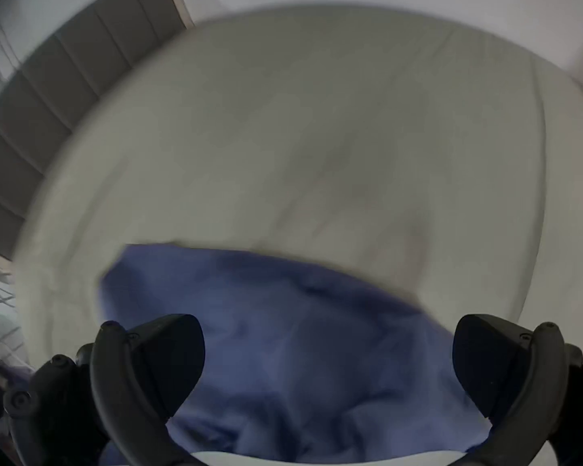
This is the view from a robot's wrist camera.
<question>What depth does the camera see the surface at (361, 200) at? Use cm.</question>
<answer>roughly 18.5 centimetres</answer>
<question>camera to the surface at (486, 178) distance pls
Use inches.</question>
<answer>roughly 6.4 inches</answer>
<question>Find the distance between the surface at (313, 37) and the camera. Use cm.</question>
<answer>roughly 32.7 centimetres</answer>
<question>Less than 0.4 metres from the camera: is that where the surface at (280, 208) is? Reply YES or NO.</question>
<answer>YES</answer>
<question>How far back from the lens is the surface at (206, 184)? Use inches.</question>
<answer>roughly 9.1 inches</answer>
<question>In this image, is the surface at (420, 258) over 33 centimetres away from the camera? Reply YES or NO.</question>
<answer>NO</answer>
